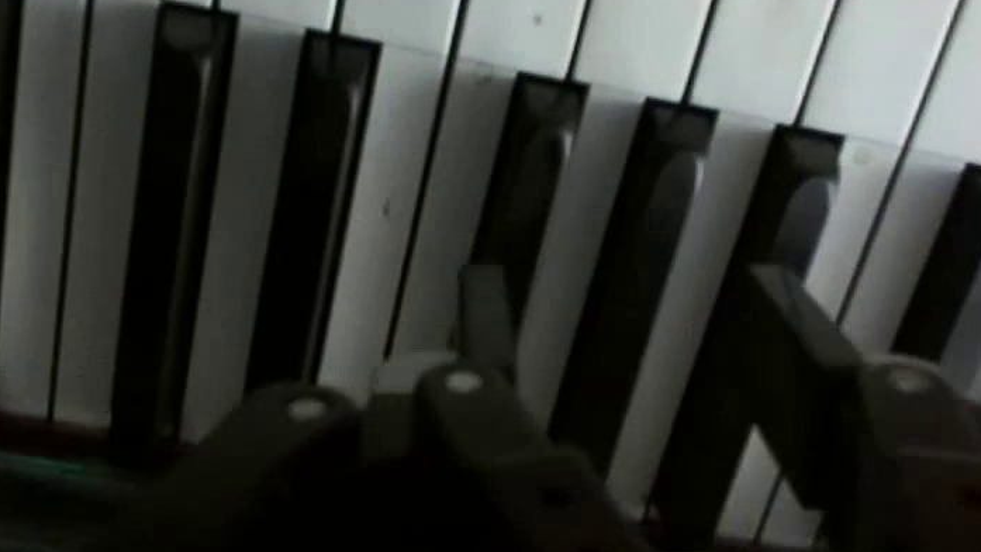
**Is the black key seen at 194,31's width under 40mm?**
Yes

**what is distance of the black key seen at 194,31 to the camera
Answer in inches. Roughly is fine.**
It's roughly 8in from the lens.

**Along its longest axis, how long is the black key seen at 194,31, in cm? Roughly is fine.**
I'd guess 10cm.

